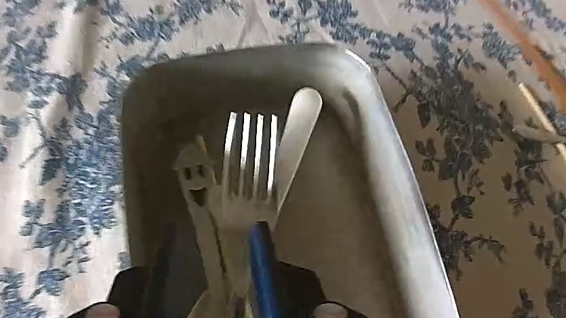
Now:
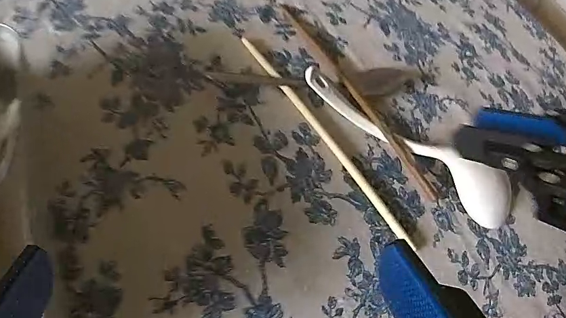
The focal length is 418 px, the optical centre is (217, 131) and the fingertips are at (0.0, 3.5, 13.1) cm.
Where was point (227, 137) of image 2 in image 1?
[527, 196]
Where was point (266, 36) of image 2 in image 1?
[532, 83]
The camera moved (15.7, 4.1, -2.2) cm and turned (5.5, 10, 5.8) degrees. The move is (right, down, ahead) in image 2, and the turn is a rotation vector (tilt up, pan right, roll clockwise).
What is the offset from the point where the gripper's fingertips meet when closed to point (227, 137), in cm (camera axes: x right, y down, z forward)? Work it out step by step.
Match in image 1: (527, 196)
Lens distortion: too large to triangulate
Estimated depth: about 25.9 cm
Right of the camera = (x - centre x) * depth / focal length = (227 - 217) * 25.9 / 418 = 0.6 cm
Down from the camera = (y - centre y) * depth / focal length = (137 - 131) * 25.9 / 418 = 0.4 cm
Offset = (right, down, depth) - fingertips = (0.6, 0.4, 25.9) - (0.0, 3.5, 13.1) = (0.6, -3.1, 12.8) cm
If I closed now, would that point be between the fingertips? no
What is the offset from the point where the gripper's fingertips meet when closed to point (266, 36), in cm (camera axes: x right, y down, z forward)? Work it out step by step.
Match in image 1: (532, 83)
Lens distortion: too large to triangulate
Estimated depth: about 32.2 cm
Right of the camera = (x - centre x) * depth / focal length = (266 - 217) * 32.2 / 418 = 3.8 cm
Down from the camera = (y - centre y) * depth / focal length = (36 - 131) * 32.2 / 418 = -7.3 cm
Offset = (right, down, depth) - fingertips = (3.8, -7.3, 32.2) - (0.0, 3.5, 13.1) = (3.8, -10.8, 19.1) cm
If I closed now, would that point be between the fingertips? no
